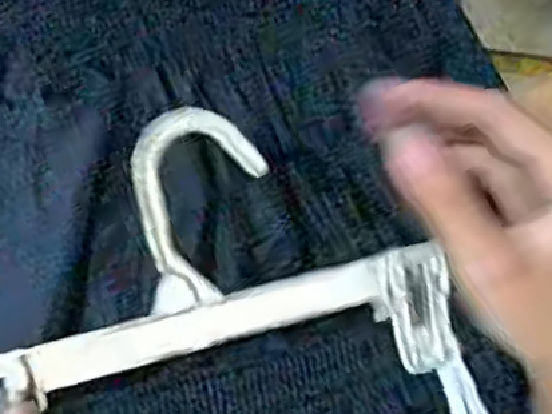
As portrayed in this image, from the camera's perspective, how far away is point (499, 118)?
0.996 feet

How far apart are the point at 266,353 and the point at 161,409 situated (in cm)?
6.9

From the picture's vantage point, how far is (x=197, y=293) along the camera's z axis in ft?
1.199

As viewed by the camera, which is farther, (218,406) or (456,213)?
(218,406)

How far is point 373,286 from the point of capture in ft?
1.338

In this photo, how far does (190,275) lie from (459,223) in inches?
4.97

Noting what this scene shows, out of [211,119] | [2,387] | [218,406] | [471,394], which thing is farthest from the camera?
[218,406]

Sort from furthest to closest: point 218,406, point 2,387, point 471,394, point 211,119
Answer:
point 218,406 → point 471,394 → point 211,119 → point 2,387

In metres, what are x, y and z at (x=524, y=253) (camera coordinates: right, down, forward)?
(0.086, 0.016, 0.294)

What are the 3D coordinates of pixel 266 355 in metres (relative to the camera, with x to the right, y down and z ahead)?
(-0.005, 0.082, 0.457)

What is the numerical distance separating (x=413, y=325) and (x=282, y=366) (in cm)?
8.0

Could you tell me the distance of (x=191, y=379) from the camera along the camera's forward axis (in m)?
0.464

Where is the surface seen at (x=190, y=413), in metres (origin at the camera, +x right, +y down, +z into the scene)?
(-0.048, 0.117, 0.466)

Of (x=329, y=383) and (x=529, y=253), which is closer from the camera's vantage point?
(x=529, y=253)

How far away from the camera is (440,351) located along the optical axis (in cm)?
41.9

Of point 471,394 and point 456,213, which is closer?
point 456,213

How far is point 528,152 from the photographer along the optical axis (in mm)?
303

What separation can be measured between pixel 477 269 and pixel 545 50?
67.13 inches

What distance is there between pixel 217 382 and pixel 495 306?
20.7cm

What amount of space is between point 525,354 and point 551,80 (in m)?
1.648

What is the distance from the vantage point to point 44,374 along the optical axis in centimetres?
34.1

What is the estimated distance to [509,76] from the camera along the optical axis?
190.9 cm

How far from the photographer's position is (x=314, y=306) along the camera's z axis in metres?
0.400
